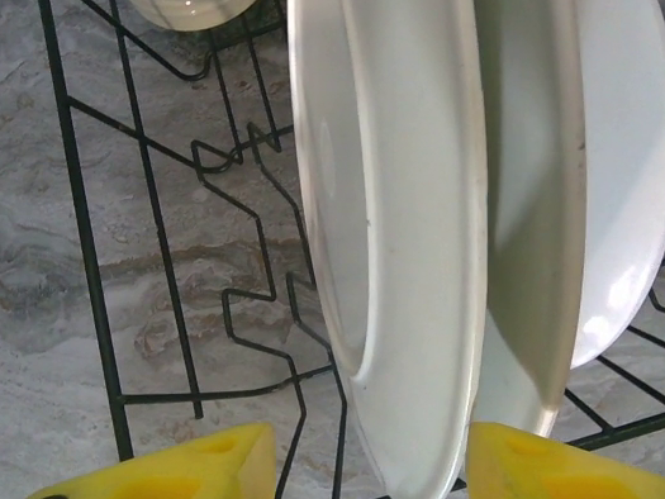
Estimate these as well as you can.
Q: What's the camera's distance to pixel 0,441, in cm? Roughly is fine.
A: Around 33 centimeters
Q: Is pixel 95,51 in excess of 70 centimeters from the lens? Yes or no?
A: No
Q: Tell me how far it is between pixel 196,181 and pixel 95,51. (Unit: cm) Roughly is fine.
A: Around 14 centimeters
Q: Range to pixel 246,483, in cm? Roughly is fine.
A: Around 7 centimeters
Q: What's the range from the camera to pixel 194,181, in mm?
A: Around 347 millimeters
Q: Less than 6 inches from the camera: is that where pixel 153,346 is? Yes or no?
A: No
